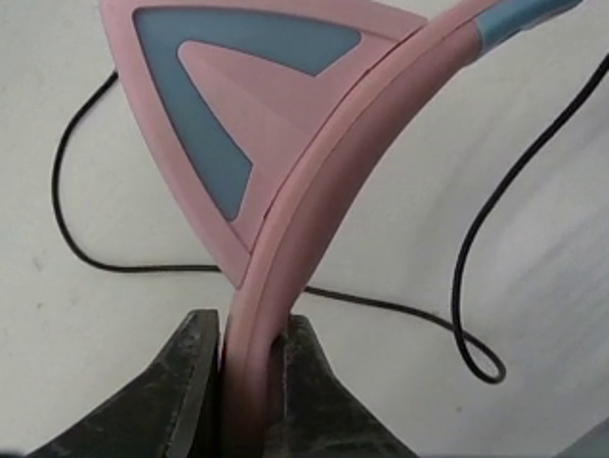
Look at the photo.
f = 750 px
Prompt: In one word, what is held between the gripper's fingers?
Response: Headband

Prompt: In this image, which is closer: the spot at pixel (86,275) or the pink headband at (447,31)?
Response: The pink headband at (447,31).

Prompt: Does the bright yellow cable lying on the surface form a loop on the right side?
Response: It does, but the cable is black.

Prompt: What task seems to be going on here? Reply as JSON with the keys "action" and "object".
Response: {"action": "grasping or moving", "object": "pink headband with a cat-ear shape, likely headphones"}

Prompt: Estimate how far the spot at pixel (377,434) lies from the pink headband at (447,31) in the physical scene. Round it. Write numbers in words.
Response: Seven centimetres.

